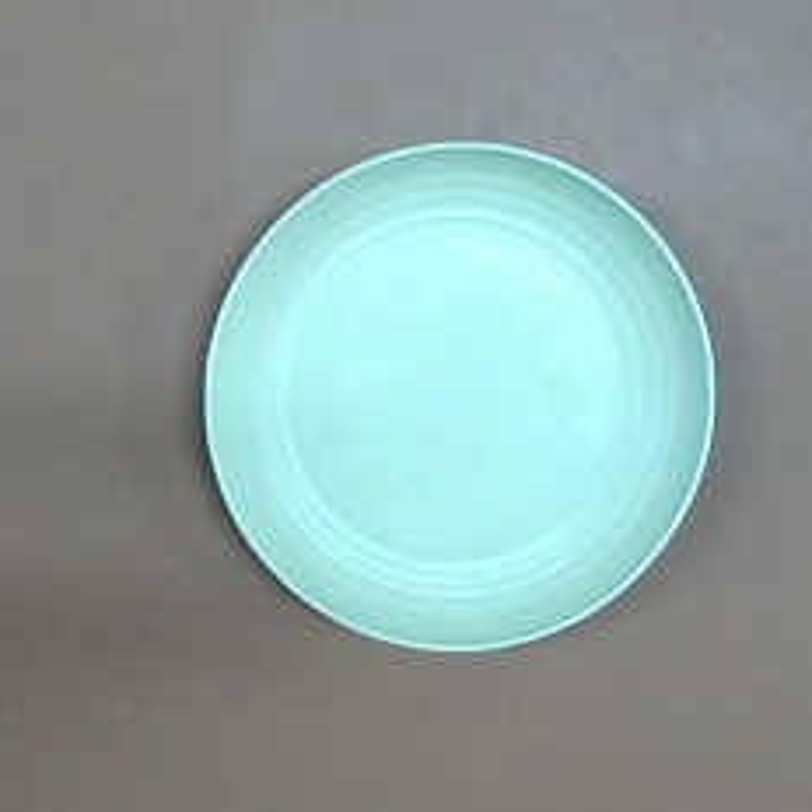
Estimate the distance from the camera to the plate. Use centimetres. Roughly is fine. Write numbers in words.
sixty-one centimetres

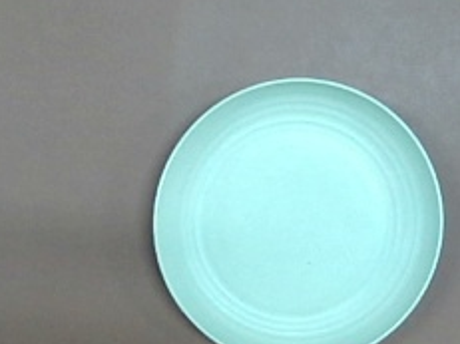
Estimate the distance from the camera to the plate. Use centimetres. Roughly is fine. Write numbers in words.
sixty-one centimetres

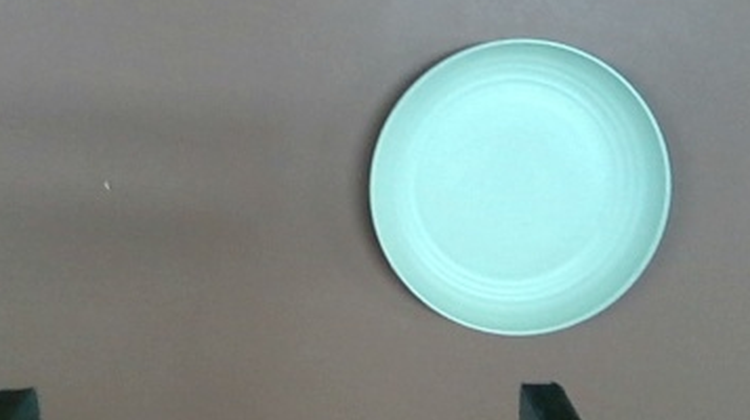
Estimate the distance from the camera to the plate. Use centimetres. Roughly is fine. Write numbers in words.
sixty-three centimetres

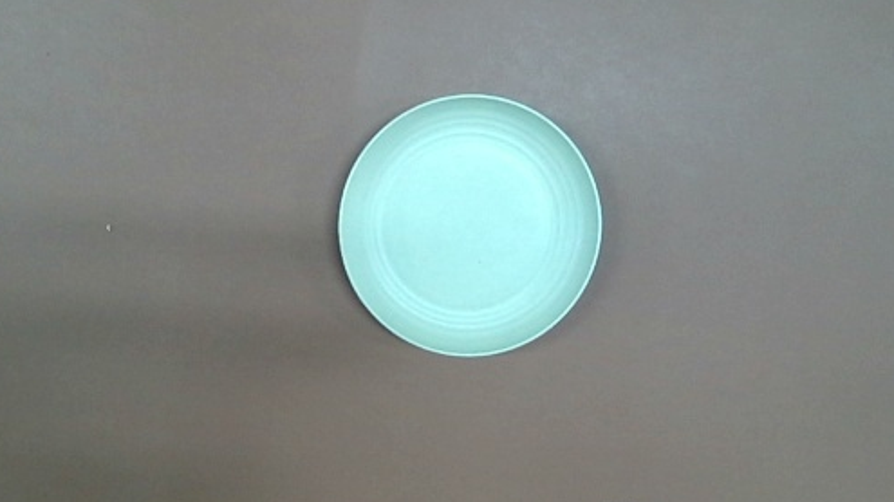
Estimate the distance from the camera to the plate. Use centimetres. Roughly is fine. Write numbers in words.
sixty-one centimetres

